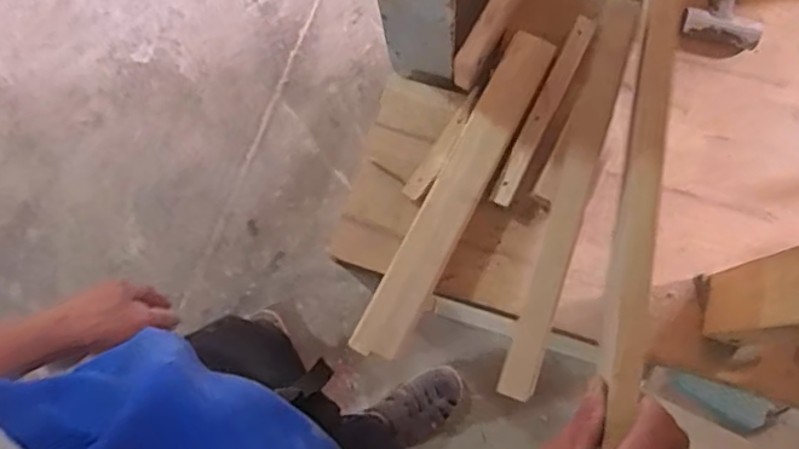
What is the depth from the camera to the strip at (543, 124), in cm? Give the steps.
Edge pixels: (590, 18), (498, 205)
True size across the line of sight ≈ 22.3 cm
Apparent size = √((590 - 498)² + (205 - 18)²) = 208 px
Focal length ≈ 680 px
Depth = focal length × true size / apparent size = 680 × 22.3 / 208 = 72.9 cm
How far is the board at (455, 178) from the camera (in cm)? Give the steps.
Edge pixels: (537, 36), (373, 353)
True size across the line of sight ≈ 36.6 cm
Apparent size = √((537 - 373)² + (353 - 36)²) = 357 px
Depth = focal length × true size / apparent size = 680 × 36.6 / 357 = 69.7 cm
